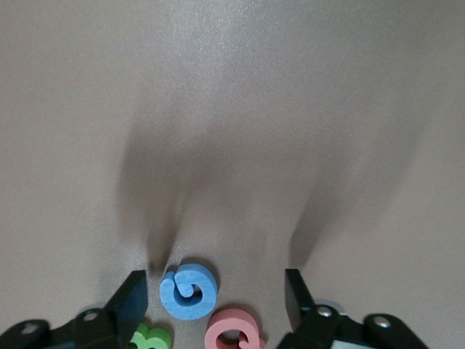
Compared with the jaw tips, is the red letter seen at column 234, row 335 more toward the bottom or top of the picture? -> bottom
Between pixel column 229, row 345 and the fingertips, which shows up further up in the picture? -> the fingertips
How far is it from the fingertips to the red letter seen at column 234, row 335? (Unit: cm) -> 4.0
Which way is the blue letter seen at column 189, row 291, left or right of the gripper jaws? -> left
